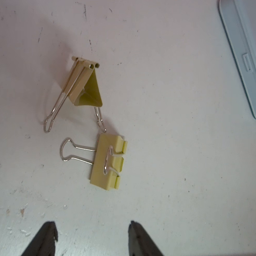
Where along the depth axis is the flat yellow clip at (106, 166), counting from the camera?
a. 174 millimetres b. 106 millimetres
a. 174 millimetres
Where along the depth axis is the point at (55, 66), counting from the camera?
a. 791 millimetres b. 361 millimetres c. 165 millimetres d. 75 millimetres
c. 165 millimetres
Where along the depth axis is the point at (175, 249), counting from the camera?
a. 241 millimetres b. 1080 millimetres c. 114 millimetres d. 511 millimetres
a. 241 millimetres
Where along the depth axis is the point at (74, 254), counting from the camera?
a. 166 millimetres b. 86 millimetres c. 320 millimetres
a. 166 millimetres
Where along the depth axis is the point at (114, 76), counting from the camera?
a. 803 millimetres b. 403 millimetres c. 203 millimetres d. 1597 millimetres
c. 203 millimetres
